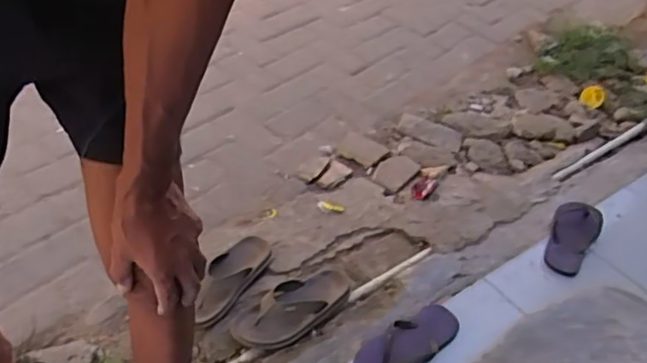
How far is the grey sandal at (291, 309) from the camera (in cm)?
116.8
